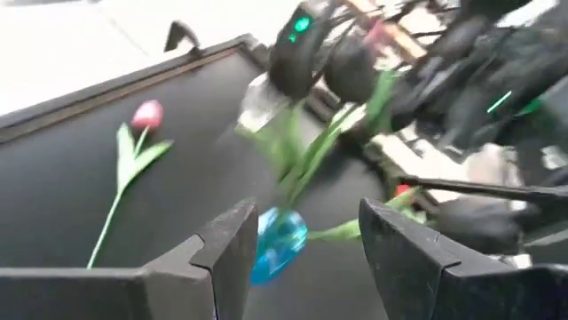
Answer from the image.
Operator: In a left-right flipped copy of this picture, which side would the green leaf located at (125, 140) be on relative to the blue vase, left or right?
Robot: right
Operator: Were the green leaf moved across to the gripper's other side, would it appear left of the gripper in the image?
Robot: no
